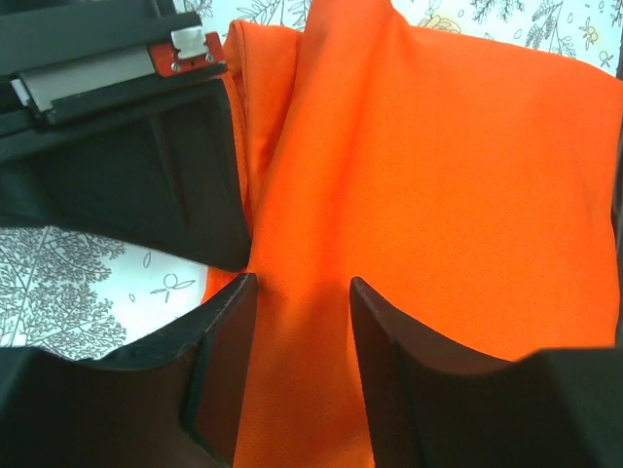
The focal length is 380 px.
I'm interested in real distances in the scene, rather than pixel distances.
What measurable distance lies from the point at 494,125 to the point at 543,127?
0.025 m

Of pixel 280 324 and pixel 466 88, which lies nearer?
pixel 280 324

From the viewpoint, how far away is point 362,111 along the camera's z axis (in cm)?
15.7

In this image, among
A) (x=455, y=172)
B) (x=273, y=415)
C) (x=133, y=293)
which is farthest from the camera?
(x=133, y=293)

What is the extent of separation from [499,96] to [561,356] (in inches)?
6.59

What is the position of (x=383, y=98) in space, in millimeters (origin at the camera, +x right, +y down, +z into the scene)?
(33, -58, 159)

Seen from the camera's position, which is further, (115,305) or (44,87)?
(115,305)

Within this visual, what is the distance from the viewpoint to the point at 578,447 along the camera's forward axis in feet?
0.094

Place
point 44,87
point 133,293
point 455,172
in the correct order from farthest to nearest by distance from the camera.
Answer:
1. point 133,293
2. point 455,172
3. point 44,87

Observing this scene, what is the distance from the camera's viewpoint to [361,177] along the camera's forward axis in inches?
6.06

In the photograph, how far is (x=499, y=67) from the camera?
17.2 centimetres

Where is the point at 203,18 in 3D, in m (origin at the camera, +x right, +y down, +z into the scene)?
(-0.050, -0.109, 0.189)

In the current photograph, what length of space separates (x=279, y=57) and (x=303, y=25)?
0.043m

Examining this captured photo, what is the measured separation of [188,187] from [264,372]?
0.073 metres

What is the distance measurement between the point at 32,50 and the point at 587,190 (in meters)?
0.213

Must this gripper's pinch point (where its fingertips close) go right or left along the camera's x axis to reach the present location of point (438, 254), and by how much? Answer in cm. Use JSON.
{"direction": "right", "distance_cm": 5.6}

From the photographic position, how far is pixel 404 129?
0.159 metres

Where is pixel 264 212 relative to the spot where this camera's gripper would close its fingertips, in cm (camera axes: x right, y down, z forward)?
(-1.5, -2.8, 0.4)

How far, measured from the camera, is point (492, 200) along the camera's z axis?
16.2 centimetres

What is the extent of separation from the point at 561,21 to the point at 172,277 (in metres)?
0.263

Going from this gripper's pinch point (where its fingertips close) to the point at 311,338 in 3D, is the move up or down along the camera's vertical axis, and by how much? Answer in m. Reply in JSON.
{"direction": "down", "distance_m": 0.021}

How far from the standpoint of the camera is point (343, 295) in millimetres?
151

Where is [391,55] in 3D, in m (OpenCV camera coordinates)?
(0.038, -0.078, 0.163)

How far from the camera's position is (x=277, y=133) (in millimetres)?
177

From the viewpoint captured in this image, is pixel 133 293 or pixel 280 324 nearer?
pixel 280 324

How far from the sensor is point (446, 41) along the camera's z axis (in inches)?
6.74

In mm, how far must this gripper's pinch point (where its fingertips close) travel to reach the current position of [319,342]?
24
